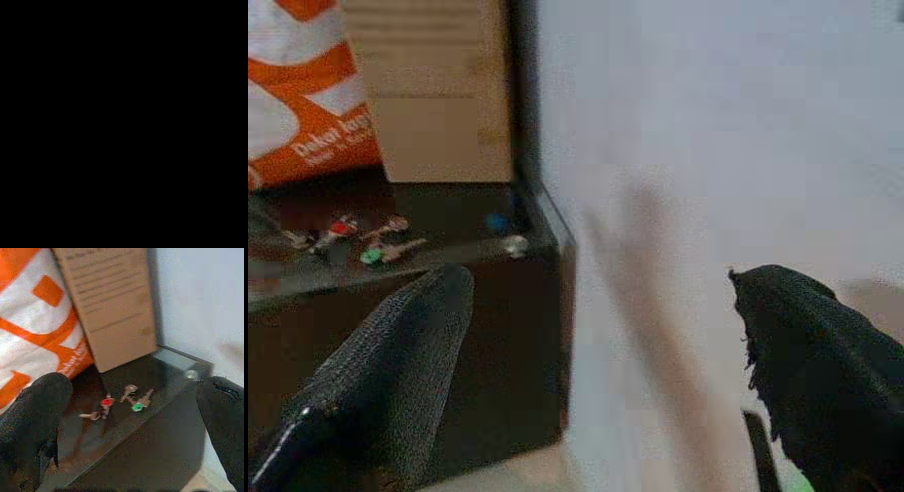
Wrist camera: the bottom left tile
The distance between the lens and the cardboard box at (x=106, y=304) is 0.45 m.
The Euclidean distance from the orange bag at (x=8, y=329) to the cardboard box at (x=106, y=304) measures 0.20 m.
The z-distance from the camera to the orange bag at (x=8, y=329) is 0.38 m.
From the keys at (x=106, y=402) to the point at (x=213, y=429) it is 0.37 m.
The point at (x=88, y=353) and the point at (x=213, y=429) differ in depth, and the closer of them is the point at (x=213, y=429).
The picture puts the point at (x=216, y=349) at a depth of 0.49 m.
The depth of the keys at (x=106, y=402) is 0.45 m.
